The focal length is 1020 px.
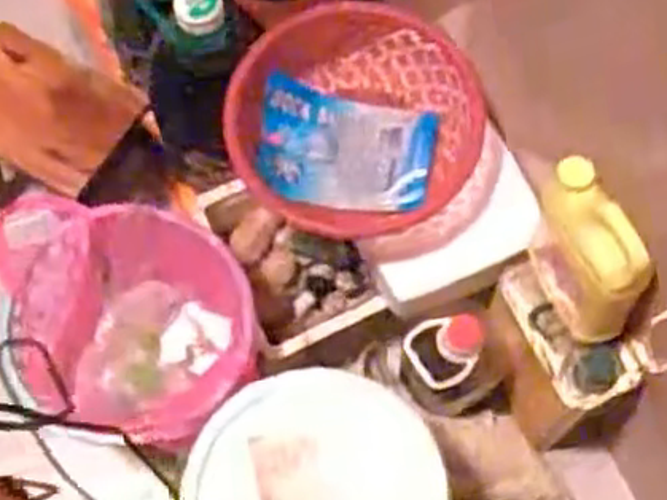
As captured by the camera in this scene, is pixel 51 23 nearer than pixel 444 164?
No

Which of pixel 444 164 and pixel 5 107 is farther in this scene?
pixel 5 107

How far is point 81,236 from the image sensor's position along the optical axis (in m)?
1.176

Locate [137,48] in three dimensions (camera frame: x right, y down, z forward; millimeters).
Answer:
(-248, -254, 1313)

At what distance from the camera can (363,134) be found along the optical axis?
3.991ft

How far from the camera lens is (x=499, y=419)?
1256 mm

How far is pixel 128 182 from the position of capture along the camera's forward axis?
1426mm

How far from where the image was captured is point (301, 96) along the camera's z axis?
1254mm

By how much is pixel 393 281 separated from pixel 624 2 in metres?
0.428

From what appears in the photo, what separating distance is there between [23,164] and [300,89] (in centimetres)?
40.0

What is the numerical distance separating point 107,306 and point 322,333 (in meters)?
0.254

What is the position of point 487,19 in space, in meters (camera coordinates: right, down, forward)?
(0.191, -0.282, 1.270)

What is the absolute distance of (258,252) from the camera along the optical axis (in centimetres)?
131.7

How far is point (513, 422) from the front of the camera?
124.0cm

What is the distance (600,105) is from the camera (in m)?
1.267

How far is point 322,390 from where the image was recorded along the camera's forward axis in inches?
39.91

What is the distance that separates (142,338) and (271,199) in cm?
23.0

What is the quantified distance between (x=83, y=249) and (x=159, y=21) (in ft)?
0.966

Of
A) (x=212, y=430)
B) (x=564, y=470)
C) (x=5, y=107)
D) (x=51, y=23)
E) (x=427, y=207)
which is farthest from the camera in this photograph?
(x=51, y=23)

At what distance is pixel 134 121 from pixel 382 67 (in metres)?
0.380

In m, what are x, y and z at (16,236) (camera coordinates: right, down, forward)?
(-0.362, -0.014, 1.176)

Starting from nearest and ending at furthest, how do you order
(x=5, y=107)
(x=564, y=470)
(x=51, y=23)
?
(x=564, y=470)
(x=5, y=107)
(x=51, y=23)
